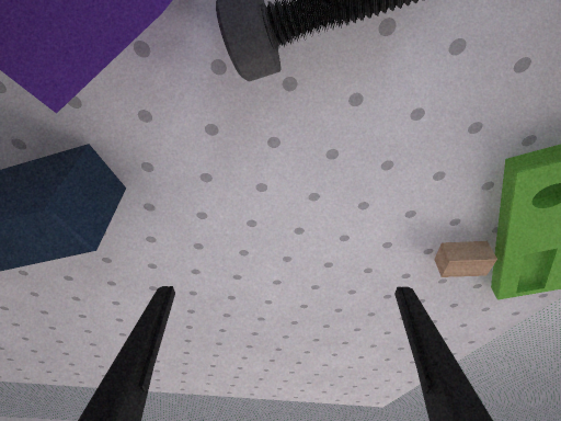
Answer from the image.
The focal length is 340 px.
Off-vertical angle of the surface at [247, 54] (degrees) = 85 deg
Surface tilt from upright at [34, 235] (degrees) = 90 deg
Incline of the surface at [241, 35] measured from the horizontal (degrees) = 17 deg
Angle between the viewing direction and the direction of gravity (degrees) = 45 deg
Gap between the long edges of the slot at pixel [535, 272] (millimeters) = 19 mm
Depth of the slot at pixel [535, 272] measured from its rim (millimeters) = 5 mm
